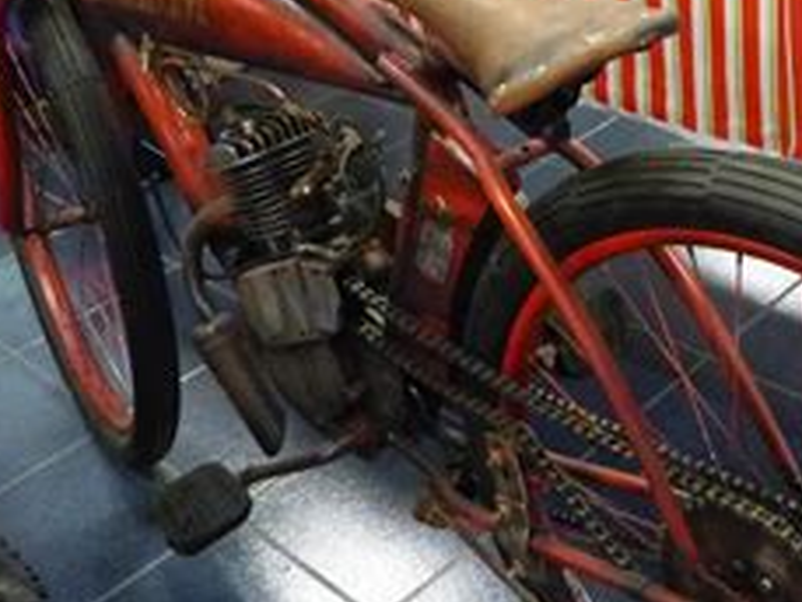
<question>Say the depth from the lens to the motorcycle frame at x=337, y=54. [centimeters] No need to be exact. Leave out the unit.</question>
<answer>134</answer>
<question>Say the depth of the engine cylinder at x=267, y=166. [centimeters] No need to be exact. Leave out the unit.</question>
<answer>142</answer>
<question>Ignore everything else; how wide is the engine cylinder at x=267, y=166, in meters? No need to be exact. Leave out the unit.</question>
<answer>0.09</answer>
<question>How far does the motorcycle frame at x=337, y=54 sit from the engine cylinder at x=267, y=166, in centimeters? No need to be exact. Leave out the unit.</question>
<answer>14</answer>
